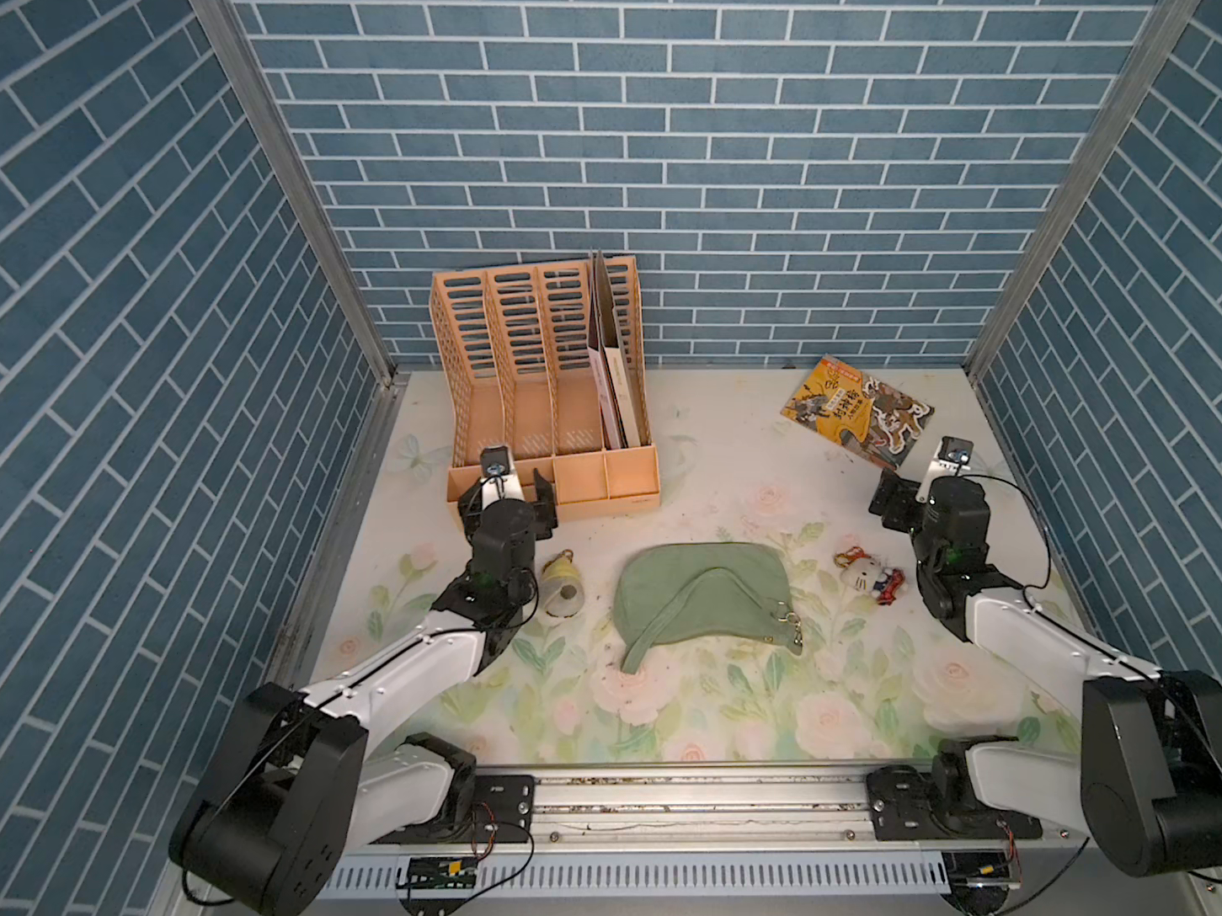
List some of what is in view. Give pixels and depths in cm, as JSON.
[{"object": "small connector module", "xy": [979, 881], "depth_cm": 71.7}, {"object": "green circuit board", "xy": [431, 871], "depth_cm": 73.3}]
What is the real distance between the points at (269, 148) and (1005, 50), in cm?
103.2
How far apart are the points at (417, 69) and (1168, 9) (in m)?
0.967
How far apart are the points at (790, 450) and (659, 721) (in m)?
0.516
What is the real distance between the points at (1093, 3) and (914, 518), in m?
0.693
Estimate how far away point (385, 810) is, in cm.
54.0
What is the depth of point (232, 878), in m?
0.401
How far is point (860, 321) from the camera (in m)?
1.184
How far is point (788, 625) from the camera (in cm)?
87.8
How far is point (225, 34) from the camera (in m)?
0.784
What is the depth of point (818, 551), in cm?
98.5
